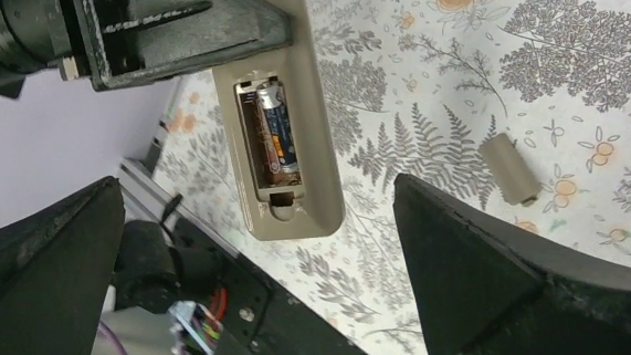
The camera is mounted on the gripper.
Ignoring sideways offset, the battery near [271, 90] is ahead of the fingertips along the tool axis by 65 mm.
Compared with the fingertips, the battery near [271, 90] sits off to the side by 5 mm to the right.
